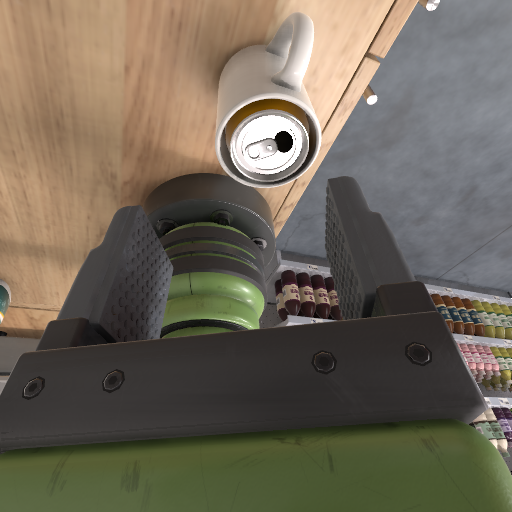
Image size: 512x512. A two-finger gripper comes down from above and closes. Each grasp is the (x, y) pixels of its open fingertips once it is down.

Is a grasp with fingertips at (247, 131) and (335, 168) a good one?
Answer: No

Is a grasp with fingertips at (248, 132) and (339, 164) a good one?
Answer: No

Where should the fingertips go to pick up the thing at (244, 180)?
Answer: [[208, 118], [323, 112]]

